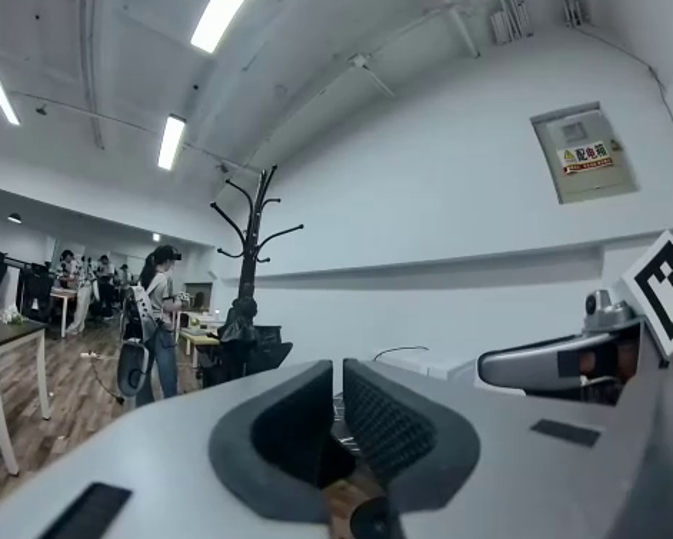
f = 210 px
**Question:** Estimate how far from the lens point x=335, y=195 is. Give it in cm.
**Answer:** I'd say 185.9 centimeters.

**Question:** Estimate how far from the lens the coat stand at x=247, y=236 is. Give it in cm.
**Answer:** I'd say 81.0 centimeters.

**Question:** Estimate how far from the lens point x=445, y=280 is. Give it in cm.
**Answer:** I'd say 123.1 centimeters.

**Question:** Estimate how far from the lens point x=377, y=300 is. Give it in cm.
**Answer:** I'd say 155.2 centimeters.

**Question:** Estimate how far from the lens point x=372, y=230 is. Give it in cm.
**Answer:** I'd say 152.0 centimeters.

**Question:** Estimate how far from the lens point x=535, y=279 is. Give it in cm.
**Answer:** I'd say 87.4 centimeters.

